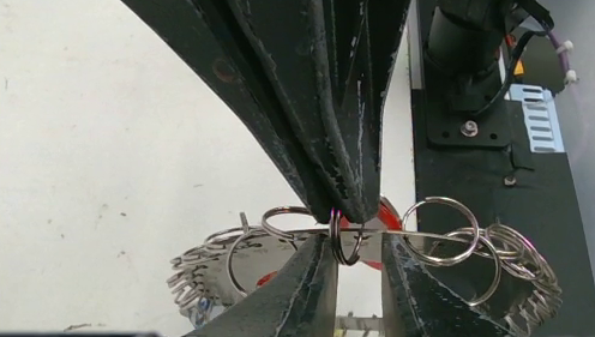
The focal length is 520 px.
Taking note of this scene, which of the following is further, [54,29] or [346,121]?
[54,29]

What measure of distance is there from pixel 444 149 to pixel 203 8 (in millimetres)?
348

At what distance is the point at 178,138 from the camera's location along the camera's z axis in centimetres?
43.6

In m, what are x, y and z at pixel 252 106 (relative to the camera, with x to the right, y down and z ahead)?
(-0.009, -0.013, 0.110)

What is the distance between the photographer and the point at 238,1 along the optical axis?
92 millimetres

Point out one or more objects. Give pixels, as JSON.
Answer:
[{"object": "red tag", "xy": [391, 217]}, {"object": "small split ring", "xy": [349, 245]}]

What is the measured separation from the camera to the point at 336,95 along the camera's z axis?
111 mm

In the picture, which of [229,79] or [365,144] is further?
[365,144]

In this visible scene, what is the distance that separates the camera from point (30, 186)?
16.55 inches

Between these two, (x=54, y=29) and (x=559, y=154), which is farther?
(x=54, y=29)

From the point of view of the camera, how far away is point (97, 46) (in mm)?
489

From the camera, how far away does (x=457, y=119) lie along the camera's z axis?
427 mm

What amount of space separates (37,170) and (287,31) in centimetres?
38.8

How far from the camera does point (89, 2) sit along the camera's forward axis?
1.692ft

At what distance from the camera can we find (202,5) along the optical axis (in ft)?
0.312

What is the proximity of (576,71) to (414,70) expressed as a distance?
15.2 cm

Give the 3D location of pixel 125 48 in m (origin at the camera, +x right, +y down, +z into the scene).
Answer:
(-0.151, -0.106, 0.486)

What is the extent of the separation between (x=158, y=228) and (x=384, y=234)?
287mm
